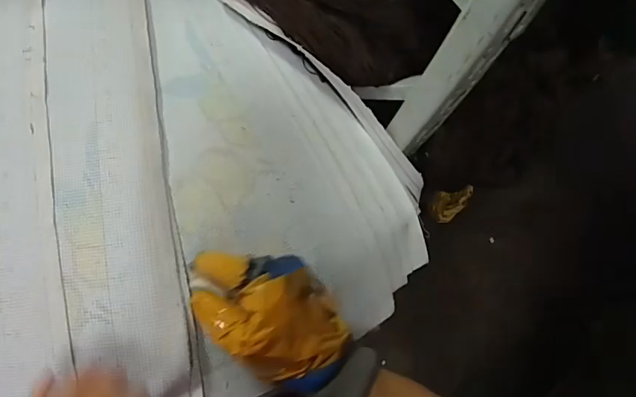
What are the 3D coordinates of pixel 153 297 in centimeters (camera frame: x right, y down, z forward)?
(-12.9, 8.2, 34.9)

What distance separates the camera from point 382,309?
44.3 centimetres

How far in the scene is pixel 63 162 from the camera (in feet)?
1.16

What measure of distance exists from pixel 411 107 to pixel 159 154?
0.23 metres

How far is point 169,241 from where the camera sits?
367 mm

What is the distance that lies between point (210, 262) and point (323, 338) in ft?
0.32

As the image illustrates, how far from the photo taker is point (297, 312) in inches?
11.41

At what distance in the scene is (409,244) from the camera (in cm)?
45.6

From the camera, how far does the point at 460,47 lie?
0.31 m

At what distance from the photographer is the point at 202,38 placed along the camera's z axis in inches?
17.22

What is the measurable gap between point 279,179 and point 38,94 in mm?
241

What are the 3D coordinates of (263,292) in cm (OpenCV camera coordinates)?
(-3.2, 5.9, 28.5)

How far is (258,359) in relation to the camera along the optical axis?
288mm

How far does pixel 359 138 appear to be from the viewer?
45.5 centimetres

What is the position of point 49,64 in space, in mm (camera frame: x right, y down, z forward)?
(-253, -130, 372)

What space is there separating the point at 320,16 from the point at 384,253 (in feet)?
0.75
